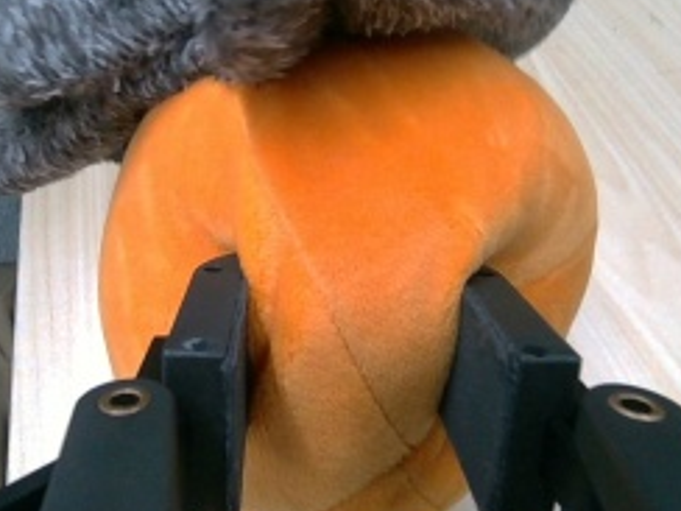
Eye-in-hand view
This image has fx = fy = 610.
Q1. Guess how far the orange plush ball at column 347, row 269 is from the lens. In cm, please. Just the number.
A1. 8.5

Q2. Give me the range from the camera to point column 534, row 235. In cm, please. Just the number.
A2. 10.3

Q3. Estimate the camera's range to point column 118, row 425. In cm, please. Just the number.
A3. 6.1

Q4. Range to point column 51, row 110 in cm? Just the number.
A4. 13.1

